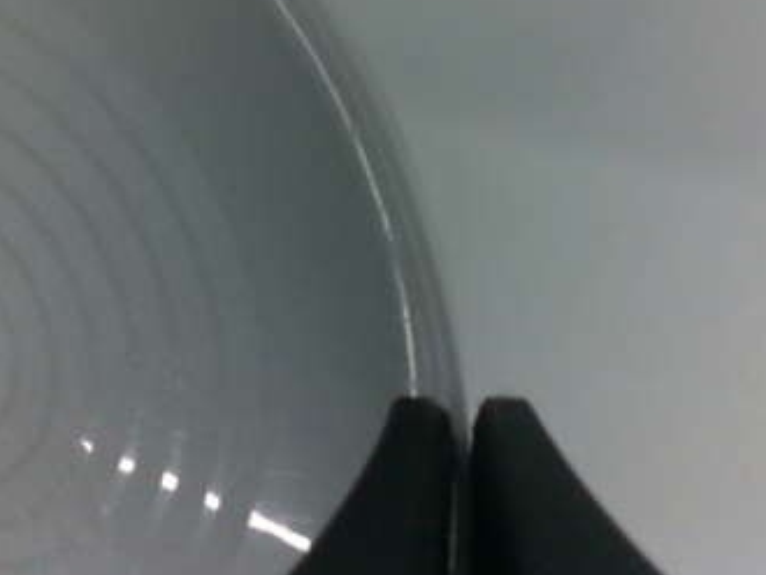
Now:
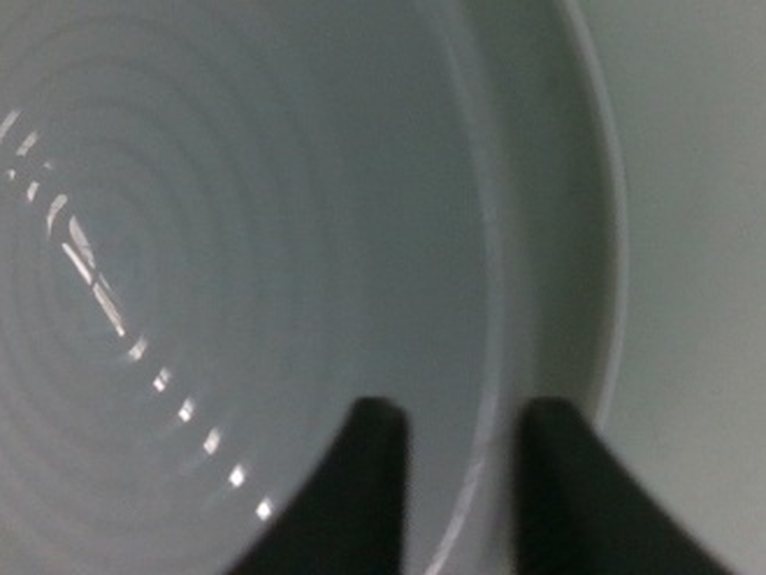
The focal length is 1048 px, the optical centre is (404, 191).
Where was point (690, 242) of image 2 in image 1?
[421, 226]
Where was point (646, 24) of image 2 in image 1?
[374, 98]
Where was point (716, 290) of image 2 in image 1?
[439, 253]
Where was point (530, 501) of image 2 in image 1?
on the gripper
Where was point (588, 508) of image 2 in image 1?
on the gripper
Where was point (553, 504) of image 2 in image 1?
on the gripper
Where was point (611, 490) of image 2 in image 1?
on the gripper
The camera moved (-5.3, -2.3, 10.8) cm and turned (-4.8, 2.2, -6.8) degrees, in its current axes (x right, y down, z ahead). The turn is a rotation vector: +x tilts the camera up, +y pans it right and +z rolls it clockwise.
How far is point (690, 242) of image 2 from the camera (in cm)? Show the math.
Same point in image 1: (421, 226)
Lens distortion: small
Corrected for the turn = (421, 226) rotated by (4.8, -2.2, 6.8) degrees = (382, 138)
Parallax in x = 382 - 690 = -308 px
Pixels from centre = 382 - 404 = -22 px
Depth = (focal length · move right - pixels from centre · move ahead) / parallax = (1048 · (-5.3) - (-22) · 10.8) / (-308) = (-5554.4 - (-237.6)) / (-308) = -5316.8 / (-308) = 17.3 cm
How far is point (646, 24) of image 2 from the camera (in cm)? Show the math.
Same point in image 1: (374, 98)
Lens distortion: small
Corrected for the turn = (374, 98) rotated by (4.8, -2.2, 6.8) degrees = (350, 3)
Parallax in x = 350 - 646 = -296 px
Pixels from centre = 350 - 404 = -54 px
Depth = (focal length · move right - pixels from centre · move ahead) / parallax = (1048 · (-5.3) - (-54) · 10.8) / (-296) = (-5554.4 - (-583.2)) / (-296) = -4971.2 / (-296) = 16.8 cm
